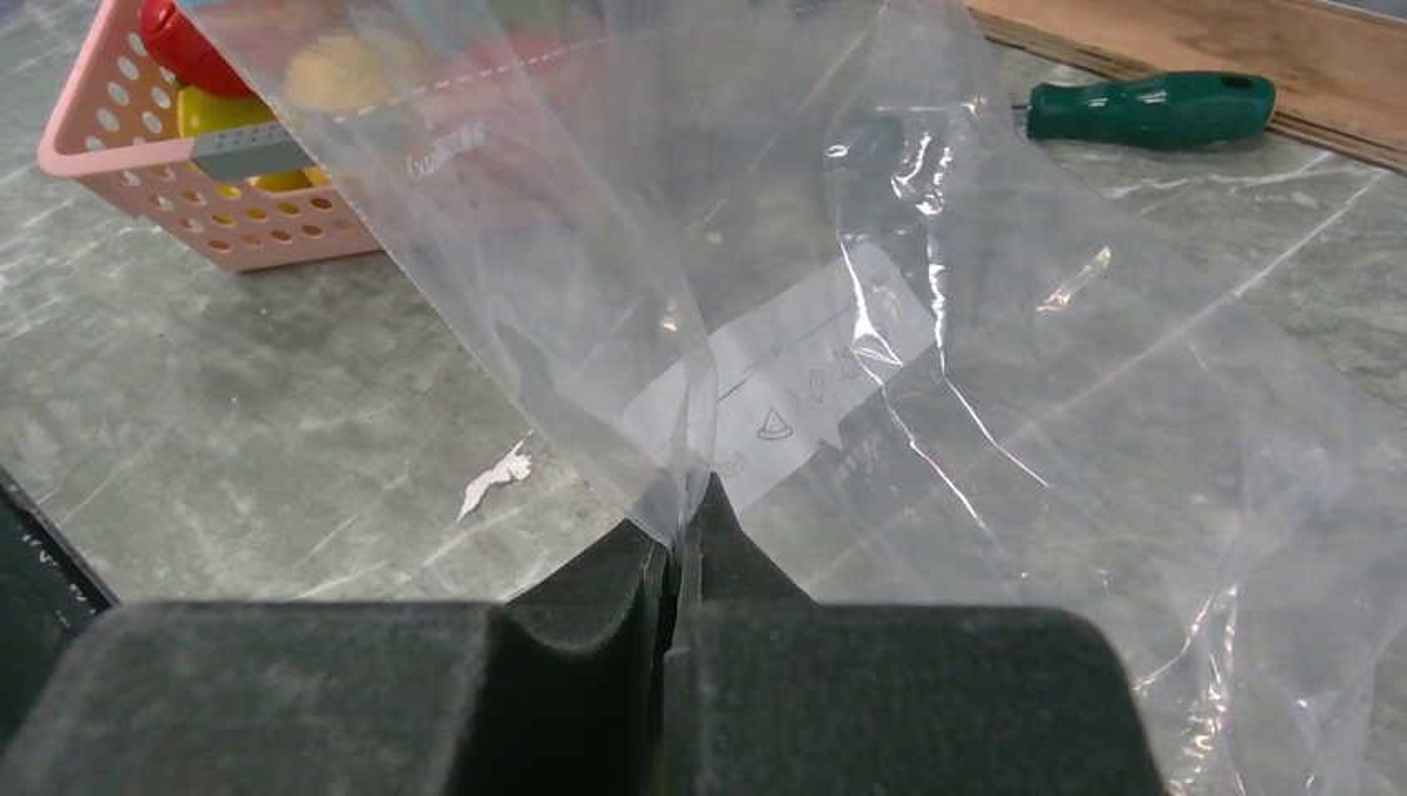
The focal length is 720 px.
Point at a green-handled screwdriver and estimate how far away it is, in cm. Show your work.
Position in the image: (1180, 108)
Edge pixels: (1145, 80), (1145, 146)
Apparent span = 146 - 80 = 66 px
Physical span ≈ 2.5 cm
Depth = focal length × physical span / apparent span = 720 × 2.5 / 66 = 27.3 cm
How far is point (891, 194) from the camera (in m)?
0.297
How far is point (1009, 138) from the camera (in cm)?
30.3
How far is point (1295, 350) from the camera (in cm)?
25.1
